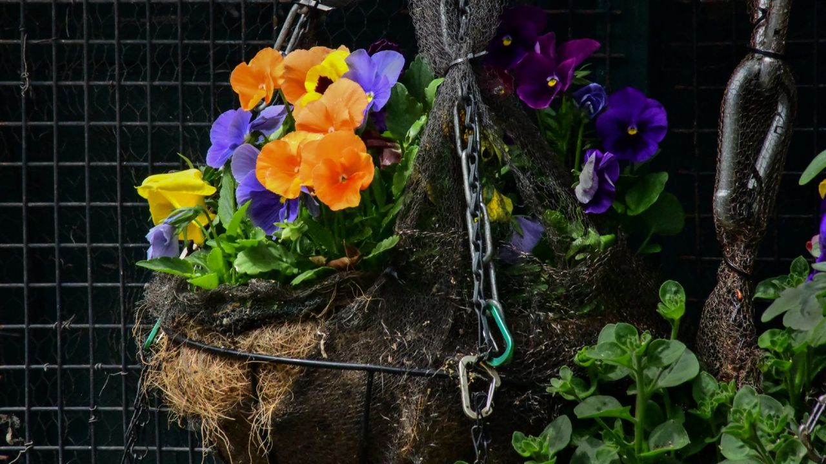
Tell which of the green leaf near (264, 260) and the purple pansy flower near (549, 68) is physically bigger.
the purple pansy flower

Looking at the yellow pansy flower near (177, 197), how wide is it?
roughly 2.0 inches

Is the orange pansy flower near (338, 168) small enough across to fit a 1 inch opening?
no

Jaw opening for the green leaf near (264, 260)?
roughly 0.8 inches

